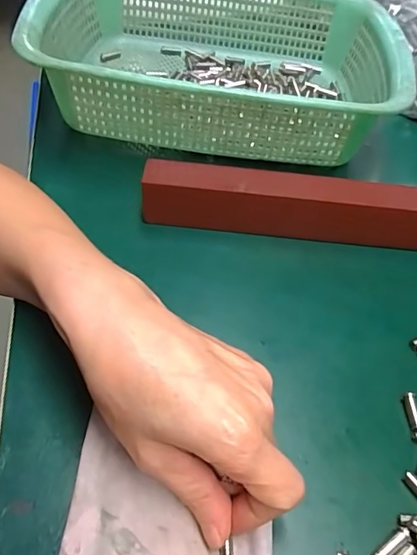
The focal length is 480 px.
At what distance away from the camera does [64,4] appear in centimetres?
40.9

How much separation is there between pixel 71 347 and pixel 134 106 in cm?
21.4

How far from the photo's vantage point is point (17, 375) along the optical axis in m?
0.262

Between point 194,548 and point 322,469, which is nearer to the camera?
point 194,548

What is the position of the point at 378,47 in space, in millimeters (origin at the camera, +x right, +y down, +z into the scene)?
(150, -203, 413)

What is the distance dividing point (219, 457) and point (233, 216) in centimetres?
19.0

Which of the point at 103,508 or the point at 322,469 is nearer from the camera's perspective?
the point at 103,508

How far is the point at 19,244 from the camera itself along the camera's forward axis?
0.799 ft

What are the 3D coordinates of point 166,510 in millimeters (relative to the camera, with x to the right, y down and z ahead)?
(-18, 105, 217)

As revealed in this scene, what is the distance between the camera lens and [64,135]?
0.399 metres

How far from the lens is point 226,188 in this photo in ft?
1.039

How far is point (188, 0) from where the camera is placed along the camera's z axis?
1.559 ft

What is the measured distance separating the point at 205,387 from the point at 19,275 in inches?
4.77

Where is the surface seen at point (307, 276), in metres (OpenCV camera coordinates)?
(0.068, -0.001, 0.323)

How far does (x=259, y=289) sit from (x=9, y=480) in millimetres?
176

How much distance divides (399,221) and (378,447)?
15.5 centimetres

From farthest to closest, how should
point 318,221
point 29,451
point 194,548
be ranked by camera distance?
point 318,221 → point 29,451 → point 194,548

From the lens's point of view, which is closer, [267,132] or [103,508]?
[103,508]

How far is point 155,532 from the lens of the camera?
0.693 ft

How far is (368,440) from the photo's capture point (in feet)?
0.818

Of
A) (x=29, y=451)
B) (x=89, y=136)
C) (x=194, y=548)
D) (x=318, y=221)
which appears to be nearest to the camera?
(x=194, y=548)

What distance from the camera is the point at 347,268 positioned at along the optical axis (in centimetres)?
33.0

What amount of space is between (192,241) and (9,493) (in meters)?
0.190
